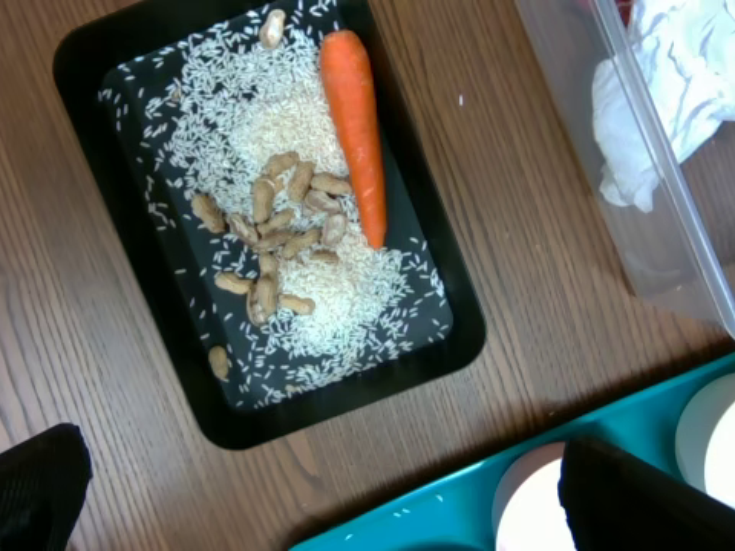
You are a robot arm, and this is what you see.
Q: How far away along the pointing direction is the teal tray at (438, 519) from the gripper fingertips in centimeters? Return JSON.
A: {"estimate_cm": 16.7}
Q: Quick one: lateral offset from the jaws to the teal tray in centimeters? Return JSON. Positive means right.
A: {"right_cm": 7.9}
